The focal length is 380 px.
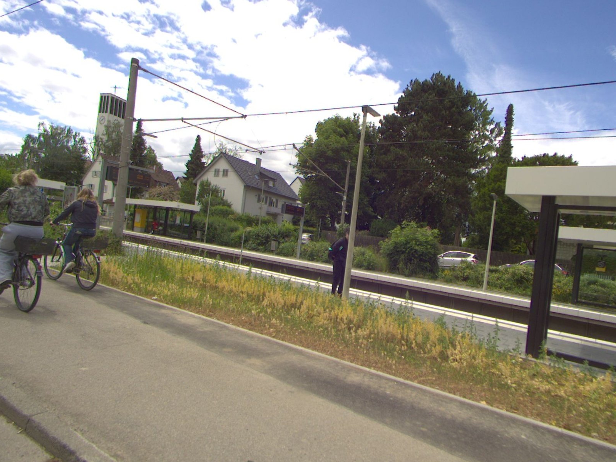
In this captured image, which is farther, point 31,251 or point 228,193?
point 228,193

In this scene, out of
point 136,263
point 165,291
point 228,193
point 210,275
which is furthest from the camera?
point 228,193

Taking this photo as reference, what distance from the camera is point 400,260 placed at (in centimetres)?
2002

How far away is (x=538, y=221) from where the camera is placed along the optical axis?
23047 millimetres

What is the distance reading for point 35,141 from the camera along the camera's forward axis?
276 feet

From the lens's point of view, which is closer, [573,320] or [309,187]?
[573,320]

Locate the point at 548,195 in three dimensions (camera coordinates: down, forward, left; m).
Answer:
(-0.50, 5.35, -3.51)

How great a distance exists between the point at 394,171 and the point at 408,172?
510 cm

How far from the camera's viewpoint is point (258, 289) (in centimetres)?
747

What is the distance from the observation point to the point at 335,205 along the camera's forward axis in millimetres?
37083

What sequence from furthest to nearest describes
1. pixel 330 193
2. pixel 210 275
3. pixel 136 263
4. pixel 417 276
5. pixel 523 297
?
pixel 330 193 → pixel 417 276 → pixel 523 297 → pixel 136 263 → pixel 210 275

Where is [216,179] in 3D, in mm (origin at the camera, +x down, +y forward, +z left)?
(-6937, 54803, 12786)

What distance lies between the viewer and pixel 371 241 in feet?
108

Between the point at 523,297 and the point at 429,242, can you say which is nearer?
the point at 523,297

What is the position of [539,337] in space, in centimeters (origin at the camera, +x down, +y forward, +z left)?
(152, 539, -343)

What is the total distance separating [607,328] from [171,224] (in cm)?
3067

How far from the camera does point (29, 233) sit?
202 inches

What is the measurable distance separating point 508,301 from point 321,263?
1121 cm

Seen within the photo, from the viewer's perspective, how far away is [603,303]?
1417 centimetres

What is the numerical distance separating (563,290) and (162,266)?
15.4 meters

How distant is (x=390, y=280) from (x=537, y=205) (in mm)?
10572

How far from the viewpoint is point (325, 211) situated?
120 ft

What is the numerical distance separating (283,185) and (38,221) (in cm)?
5823
